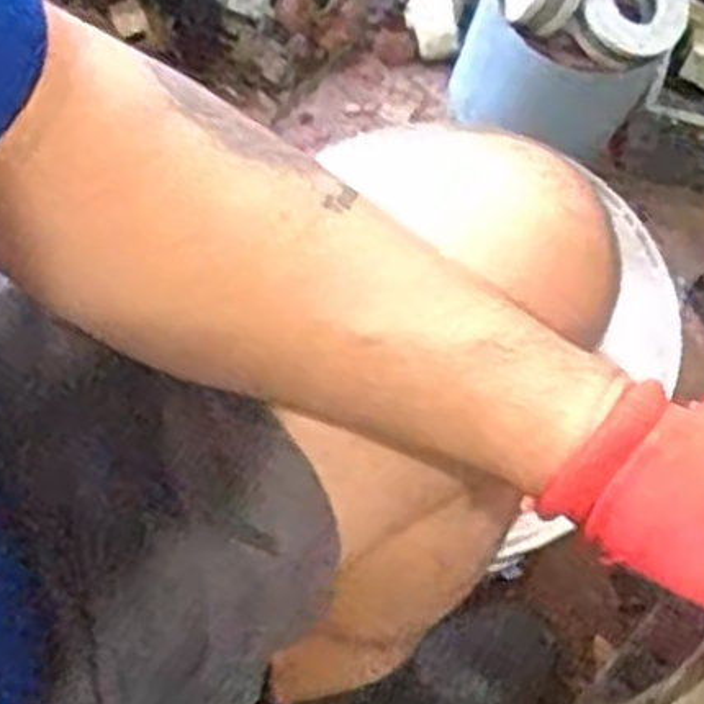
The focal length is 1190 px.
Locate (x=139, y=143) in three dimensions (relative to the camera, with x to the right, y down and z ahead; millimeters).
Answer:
(-72, -71, 406)

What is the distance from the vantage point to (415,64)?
1.178 m

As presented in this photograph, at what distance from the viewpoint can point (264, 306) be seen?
0.411 metres

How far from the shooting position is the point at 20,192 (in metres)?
0.409

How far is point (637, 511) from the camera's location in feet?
1.269

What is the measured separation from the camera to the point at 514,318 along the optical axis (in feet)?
1.367

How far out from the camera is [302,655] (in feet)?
2.161

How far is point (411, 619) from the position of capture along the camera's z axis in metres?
0.613

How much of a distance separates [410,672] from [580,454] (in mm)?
467

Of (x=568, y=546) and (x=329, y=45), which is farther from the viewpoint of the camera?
(x=329, y=45)

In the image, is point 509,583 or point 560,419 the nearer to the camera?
point 560,419

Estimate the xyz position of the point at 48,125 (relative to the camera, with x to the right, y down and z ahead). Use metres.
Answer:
(-0.102, -0.076, 0.404)

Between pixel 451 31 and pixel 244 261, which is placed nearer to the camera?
pixel 244 261

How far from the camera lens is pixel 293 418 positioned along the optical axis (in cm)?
47.5

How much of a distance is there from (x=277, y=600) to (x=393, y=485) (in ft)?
0.220

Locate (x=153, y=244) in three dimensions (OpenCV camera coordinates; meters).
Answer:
(-0.068, -0.037, 0.410)

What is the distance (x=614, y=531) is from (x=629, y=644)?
51.0 centimetres

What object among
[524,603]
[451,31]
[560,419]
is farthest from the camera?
[451,31]

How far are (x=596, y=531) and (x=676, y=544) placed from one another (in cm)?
3.0

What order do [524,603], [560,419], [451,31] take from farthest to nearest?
[451,31], [524,603], [560,419]

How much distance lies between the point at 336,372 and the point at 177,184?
0.084 metres

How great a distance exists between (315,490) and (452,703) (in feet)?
1.280

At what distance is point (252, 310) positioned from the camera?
412mm
